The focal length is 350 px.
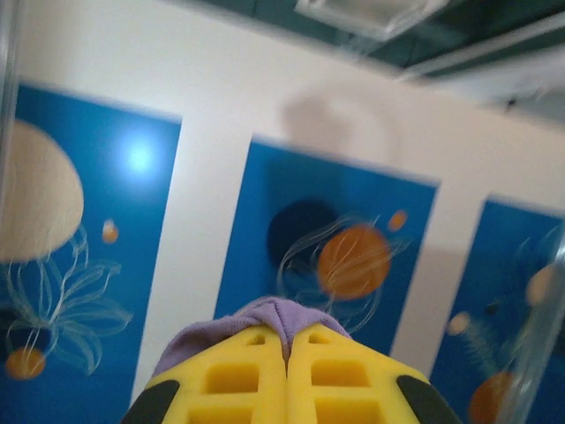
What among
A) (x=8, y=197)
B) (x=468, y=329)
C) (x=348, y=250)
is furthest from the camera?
(x=468, y=329)

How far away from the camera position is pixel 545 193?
2.638 ft

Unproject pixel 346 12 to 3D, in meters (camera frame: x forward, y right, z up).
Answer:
(2.162, 0.398, 1.247)

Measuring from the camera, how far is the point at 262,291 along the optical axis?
0.69 metres

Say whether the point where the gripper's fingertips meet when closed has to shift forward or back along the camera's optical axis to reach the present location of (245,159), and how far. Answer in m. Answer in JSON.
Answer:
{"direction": "forward", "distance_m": 0.541}

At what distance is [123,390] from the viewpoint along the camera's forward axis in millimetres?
667

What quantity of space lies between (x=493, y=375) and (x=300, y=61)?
89.8 cm

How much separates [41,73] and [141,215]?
266 millimetres

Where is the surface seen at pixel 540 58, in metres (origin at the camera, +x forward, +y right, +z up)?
(1.490, 1.117, 0.662)

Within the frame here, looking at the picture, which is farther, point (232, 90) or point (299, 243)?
point (299, 243)

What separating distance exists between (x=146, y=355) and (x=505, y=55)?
192.4cm

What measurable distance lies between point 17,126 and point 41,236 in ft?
0.59

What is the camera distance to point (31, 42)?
525 mm

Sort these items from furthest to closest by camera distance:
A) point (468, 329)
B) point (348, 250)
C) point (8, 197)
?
point (468, 329), point (348, 250), point (8, 197)

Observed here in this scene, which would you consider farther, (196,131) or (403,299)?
(403,299)

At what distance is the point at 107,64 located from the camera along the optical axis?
555 millimetres

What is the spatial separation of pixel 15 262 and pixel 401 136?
2.419 ft

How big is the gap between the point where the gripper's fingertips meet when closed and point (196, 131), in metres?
0.56

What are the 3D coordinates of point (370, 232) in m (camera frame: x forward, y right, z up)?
(0.720, 0.181, -0.044)

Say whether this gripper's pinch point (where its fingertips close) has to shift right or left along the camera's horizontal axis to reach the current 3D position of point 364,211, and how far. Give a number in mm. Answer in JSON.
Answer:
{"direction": "right", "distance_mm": 164}

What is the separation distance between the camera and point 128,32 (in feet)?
1.81

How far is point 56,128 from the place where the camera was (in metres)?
0.56

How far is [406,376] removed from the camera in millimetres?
64

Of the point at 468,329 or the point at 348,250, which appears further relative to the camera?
the point at 468,329

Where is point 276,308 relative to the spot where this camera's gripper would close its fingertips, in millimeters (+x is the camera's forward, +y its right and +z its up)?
(-1, -3, 9)

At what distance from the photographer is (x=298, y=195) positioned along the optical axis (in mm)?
670

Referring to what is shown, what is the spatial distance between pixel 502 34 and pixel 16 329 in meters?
2.08
